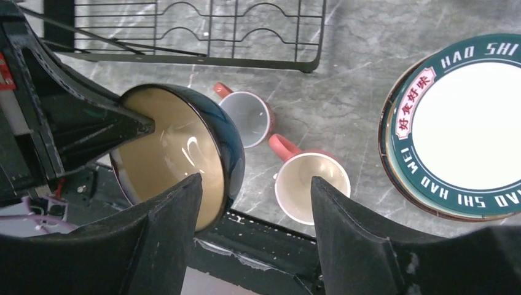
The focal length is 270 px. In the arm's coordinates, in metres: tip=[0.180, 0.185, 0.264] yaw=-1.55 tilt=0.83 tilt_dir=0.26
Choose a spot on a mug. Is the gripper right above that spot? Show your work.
Mug: pixel (308, 163)
Where the gripper would land: (296, 152)
Error right in the image: about 0.012 m
Error up in the image: about -0.015 m
Image right, in the arm's axes = (cos(yaw), sin(yaw)) = (cos(-1.55), sin(-1.55)) = (0.021, -1.000)
Image up, in the arm's axes = (-sin(yaw), cos(yaw)) = (1.000, 0.021)
Move = error right * image right + error up * image up = 0.012 * (0.021, -1.000) + (-0.015) * (1.000, 0.021) = (-0.015, -0.012) m
New position = tip + move = (0.180, 0.185) + (-0.015, -0.012) = (0.165, 0.173) m
Distance to move = sqrt((-0.015)^2 + (-0.012)^2) = 0.019 m
Lined up (within 0.02 m)? 0.019 < 0.02, so yes
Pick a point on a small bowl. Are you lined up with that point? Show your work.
Small bowl: pixel (192, 145)
Where the gripper would land: (296, 152)
Error right in the image: about -0.076 m
Error up in the image: about 0.014 m
Image right, in the arm's axes = (cos(yaw), sin(yaw)) = (cos(-1.55), sin(-1.55)) = (0.021, -1.000)
Image up, in the arm's axes = (-sin(yaw), cos(yaw)) = (1.000, 0.021)
Move = error right * image right + error up * image up = -0.076 * (0.021, -1.000) + 0.014 * (1.000, 0.021) = (0.012, 0.076) m
New position = tip + move = (0.180, 0.185) + (0.012, 0.076) = (0.192, 0.261) m
Distance to move = sqrt(0.012^2 + 0.076^2) = 0.077 m
Lined up (within 0.02 m)? 0.077 >= 0.02, so no
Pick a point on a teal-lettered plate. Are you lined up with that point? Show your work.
Teal-lettered plate: pixel (453, 132)
Where the gripper would land: (296, 152)
Error right in the image: about 0.180 m
Error up in the image: about 0.022 m
Image right, in the arm's axes = (cos(yaw), sin(yaw)) = (cos(-1.55), sin(-1.55)) = (0.021, -1.000)
Image up, in the arm's axes = (-sin(yaw), cos(yaw)) = (1.000, 0.021)
Move = error right * image right + error up * image up = 0.180 * (0.021, -1.000) + 0.022 * (1.000, 0.021) = (0.026, -0.180) m
New position = tip + move = (0.180, 0.185) + (0.026, -0.180) = (0.206, 0.005) m
Distance to move = sqrt(0.026^2 + (-0.180)^2) = 0.182 m
Lined up (within 0.02 m)? 0.182 >= 0.02, so no
